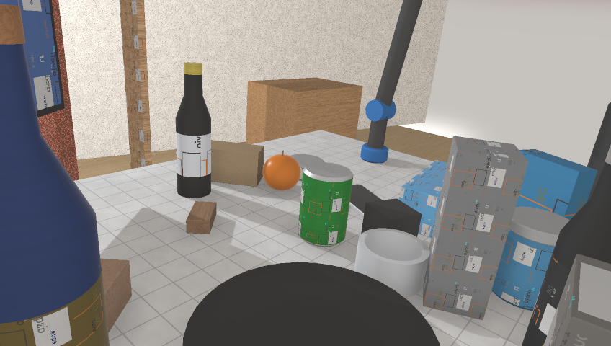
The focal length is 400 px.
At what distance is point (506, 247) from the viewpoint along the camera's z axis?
49.3cm

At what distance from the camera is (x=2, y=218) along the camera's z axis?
7.63 inches

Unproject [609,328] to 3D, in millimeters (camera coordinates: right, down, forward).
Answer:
(128, 65, 169)

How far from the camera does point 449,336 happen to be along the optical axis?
1.441 feet

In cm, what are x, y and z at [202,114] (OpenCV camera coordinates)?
(-17.4, -9.8, 68.0)

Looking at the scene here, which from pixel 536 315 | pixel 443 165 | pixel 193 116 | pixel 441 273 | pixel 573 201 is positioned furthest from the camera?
pixel 443 165

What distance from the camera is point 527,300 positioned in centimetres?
48.5

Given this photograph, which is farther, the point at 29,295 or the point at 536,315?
the point at 536,315

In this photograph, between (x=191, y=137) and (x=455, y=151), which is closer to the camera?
(x=455, y=151)

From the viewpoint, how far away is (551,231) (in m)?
0.466

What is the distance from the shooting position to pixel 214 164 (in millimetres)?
785

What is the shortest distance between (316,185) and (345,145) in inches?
22.84

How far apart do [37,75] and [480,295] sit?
2.367 feet

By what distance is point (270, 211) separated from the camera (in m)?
0.694

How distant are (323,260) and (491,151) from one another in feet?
0.861

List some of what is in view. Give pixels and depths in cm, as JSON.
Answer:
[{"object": "bottle", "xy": [193, 137], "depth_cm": 68.1}, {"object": "block", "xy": [201, 218], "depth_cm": 60.2}, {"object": "box", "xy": [236, 163], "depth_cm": 77.9}]

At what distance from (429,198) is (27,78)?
1.824ft

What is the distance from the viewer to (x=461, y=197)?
16.97 inches
